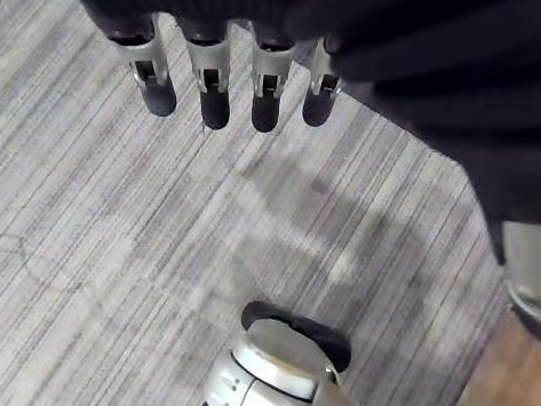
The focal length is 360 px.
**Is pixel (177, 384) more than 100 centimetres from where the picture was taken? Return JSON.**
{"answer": false}

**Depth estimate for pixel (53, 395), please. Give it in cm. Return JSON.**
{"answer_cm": 57.0}

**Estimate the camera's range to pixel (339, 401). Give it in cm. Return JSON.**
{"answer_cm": 28.4}

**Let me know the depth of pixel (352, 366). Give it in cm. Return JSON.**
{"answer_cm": 59.4}

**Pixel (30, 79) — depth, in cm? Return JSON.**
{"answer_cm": 62.7}

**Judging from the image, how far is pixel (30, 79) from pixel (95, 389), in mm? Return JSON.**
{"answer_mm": 553}

